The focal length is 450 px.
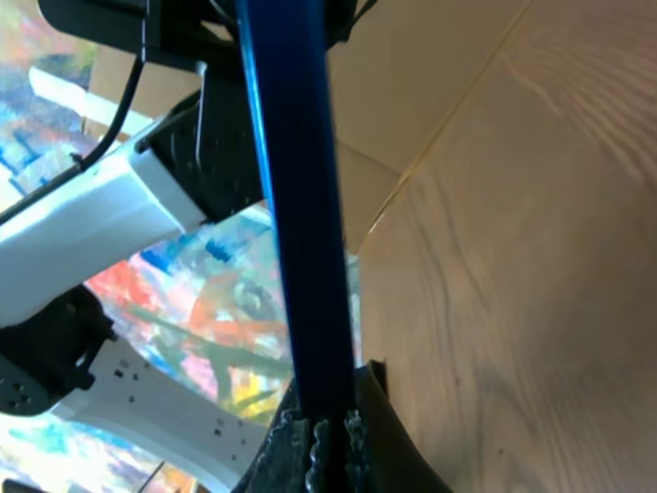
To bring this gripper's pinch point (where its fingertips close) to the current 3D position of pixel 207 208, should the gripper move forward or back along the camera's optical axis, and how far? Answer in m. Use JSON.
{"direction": "forward", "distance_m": 0.130}

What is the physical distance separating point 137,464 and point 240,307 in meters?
0.848

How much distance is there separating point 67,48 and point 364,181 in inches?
23.37

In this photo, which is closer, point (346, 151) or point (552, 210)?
point (552, 210)

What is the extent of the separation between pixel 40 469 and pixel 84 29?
189.5 centimetres

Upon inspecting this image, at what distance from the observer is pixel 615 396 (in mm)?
310

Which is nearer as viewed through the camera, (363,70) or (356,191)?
(363,70)

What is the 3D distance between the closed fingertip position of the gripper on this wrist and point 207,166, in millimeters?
147

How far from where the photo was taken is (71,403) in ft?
1.066

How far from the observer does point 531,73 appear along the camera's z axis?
59.9 centimetres

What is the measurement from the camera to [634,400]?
0.972 ft

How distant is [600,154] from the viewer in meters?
0.421

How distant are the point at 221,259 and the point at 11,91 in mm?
523

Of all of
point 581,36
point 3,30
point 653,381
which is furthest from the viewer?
point 3,30

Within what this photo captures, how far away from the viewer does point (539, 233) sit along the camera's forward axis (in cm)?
45.1

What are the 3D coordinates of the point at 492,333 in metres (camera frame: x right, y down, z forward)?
(0.168, 0.089, 0.458)

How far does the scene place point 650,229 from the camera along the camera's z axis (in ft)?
1.109

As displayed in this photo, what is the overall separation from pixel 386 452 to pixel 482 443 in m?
0.402

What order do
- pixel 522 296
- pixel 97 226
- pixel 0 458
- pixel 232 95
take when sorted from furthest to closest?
1. pixel 0 458
2. pixel 522 296
3. pixel 97 226
4. pixel 232 95

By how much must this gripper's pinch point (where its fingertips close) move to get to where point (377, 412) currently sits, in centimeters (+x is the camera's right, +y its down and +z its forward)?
(1.0, -0.8, -2.4)

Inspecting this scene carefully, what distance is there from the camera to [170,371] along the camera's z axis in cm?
128.5

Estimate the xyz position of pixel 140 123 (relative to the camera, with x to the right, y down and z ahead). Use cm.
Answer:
(-35.2, -22.9, 81.8)

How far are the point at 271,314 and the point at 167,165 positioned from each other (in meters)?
0.939

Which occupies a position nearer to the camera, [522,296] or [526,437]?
[526,437]

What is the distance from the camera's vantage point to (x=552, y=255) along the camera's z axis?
1.392 ft

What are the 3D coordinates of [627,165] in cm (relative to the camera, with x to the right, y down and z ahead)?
(25.8, -7.0, 38.4)

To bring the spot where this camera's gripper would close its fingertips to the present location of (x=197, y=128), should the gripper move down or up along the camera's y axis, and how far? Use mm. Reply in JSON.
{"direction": "up", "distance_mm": 89}
